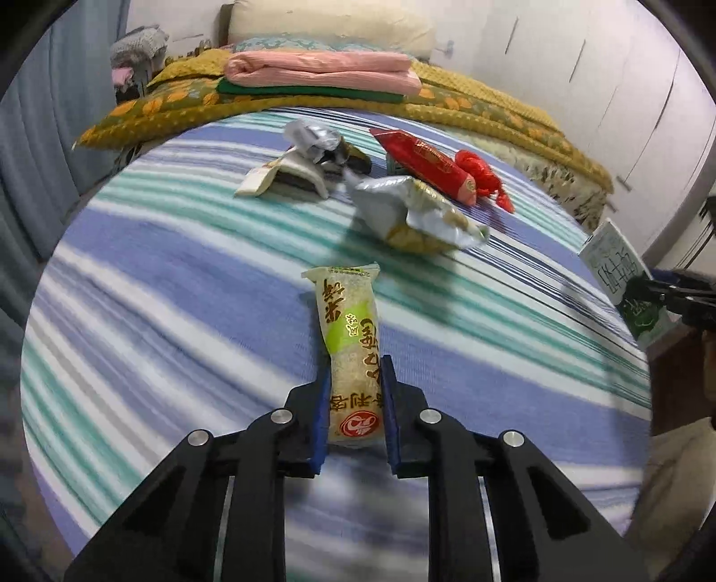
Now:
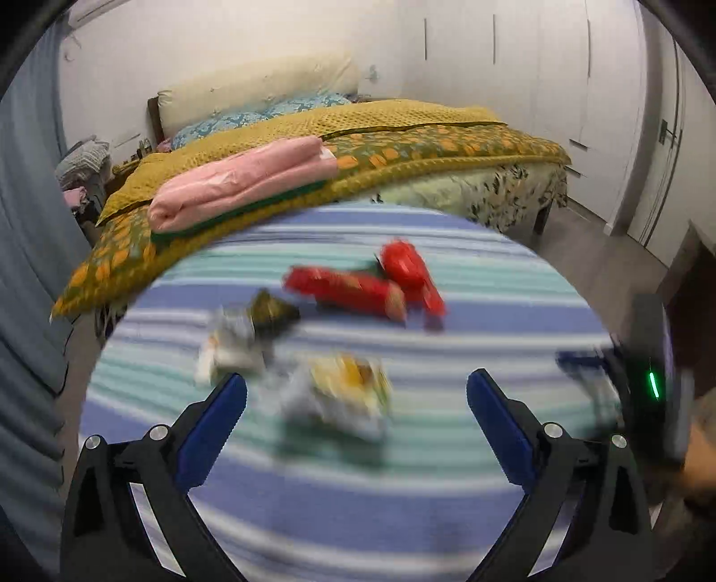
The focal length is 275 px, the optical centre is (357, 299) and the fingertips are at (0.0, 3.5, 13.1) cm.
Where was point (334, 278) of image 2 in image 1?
[418, 144]
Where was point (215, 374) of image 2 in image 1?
[268, 184]
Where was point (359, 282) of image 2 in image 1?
[440, 157]
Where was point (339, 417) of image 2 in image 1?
[427, 222]
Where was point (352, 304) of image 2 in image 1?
[428, 173]
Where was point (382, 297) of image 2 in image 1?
[459, 177]
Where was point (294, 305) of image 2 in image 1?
[367, 155]
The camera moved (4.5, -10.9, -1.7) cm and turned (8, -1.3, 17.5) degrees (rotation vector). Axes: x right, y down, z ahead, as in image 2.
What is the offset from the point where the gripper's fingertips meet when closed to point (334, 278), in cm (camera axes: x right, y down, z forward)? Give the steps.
Match in image 1: (418, 144)
Lens distortion: too large to triangulate
Depth by eye ≈ 26.7 cm
Right of the camera = (x - centre x) · depth / focal length = (334 - 357) · 26.7 / 275 = -2.2 cm
Down from the camera = (y - centre y) · depth / focal length = (278 - 299) · 26.7 / 275 = -2.0 cm
Offset = (right, down, depth) - fingertips = (-2.2, -2.0, 26.7) - (0.0, 3.5, 13.1) = (-2.2, -5.5, 13.6) cm
Between the fingers? no
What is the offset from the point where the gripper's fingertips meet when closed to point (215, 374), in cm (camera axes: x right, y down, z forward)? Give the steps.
Match in image 1: (268, 184)
Lens distortion: too large to triangulate
Depth by eye ≈ 23.1 cm
Right of the camera ≈ -13.6 cm
Down from the camera ≈ 7.1 cm
Offset = (right, down, depth) - fingertips = (-13.6, 7.1, 23.1) - (0.0, 3.5, 13.1) = (-13.6, 3.6, 10.0) cm
Between the fingers? no
